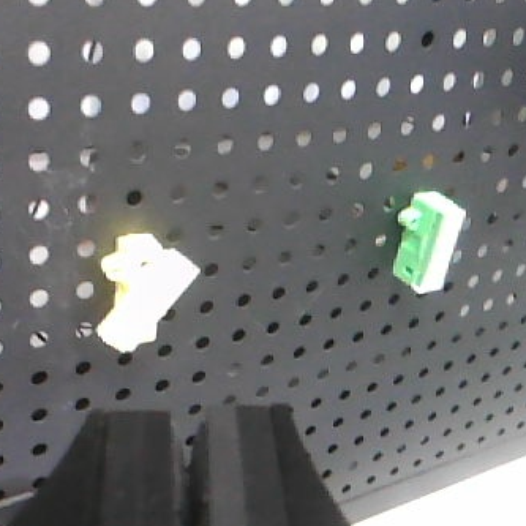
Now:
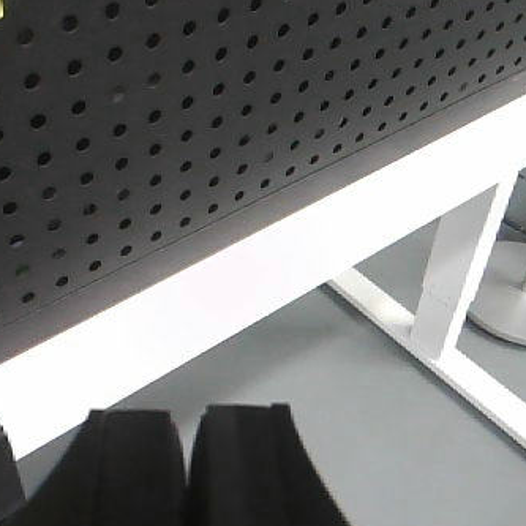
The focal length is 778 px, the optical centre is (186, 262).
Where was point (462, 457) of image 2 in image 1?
out of view
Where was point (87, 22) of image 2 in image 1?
[216, 343]
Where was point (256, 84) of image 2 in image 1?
[350, 401]
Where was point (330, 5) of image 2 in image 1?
[423, 342]
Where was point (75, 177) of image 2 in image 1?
hidden
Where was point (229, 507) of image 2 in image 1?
on the gripper
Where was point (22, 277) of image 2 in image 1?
out of view
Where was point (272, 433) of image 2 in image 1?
on the gripper
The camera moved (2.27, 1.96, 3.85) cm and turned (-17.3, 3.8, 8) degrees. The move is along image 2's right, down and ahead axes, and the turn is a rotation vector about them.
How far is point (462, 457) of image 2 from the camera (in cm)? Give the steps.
Match in image 1: out of view, so can't triangulate
Depth ≈ 127.7 cm
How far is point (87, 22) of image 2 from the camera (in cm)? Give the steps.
Match in image 1: (216, 343)
Lens distortion: small
With the camera's turn undone = (216, 343) rotated by (17.3, -3.8, -8) degrees = (159, 105)
Disparity in y = 105 - 22 = 83 px
Pixels from centre = 105 - 262 = -157 px
Depth = (focal length * move down - pixels from centre * move ahead) / disparity = (778 * 1.96 - (-157) * 3.85) / 83 = (1524.88 - (-604.45)) / 83 = 2129.33 / 83 = 25.7 cm
